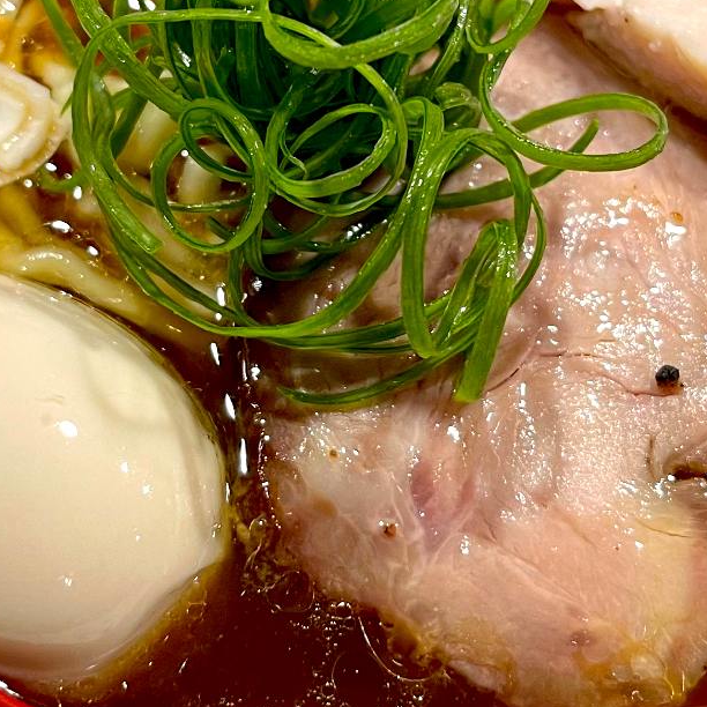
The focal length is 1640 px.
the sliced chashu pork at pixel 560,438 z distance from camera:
17.2 cm
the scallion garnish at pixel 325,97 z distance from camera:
16.3 cm
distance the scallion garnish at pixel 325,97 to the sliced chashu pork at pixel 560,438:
4.3 cm
